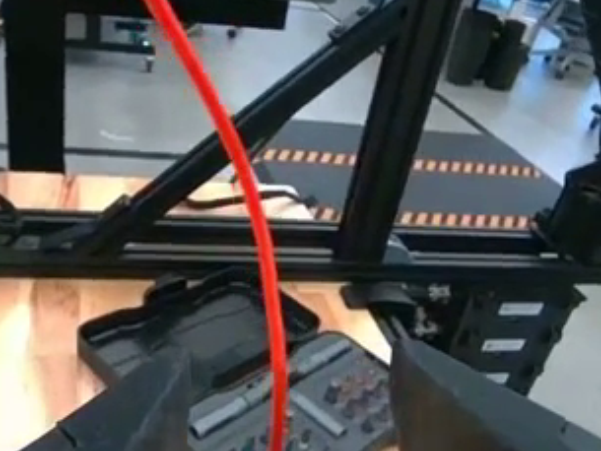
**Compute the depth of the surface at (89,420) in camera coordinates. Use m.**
I'd say 0.071 meters.

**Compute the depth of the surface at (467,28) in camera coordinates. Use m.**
I'd say 4.197 meters.

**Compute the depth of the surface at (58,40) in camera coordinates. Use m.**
I'd say 0.804 meters.

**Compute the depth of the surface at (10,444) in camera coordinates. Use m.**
I'd say 0.334 meters.

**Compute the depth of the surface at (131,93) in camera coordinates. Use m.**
I'd say 3.129 meters.

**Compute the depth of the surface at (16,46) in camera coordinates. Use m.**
I'd say 0.794 meters.

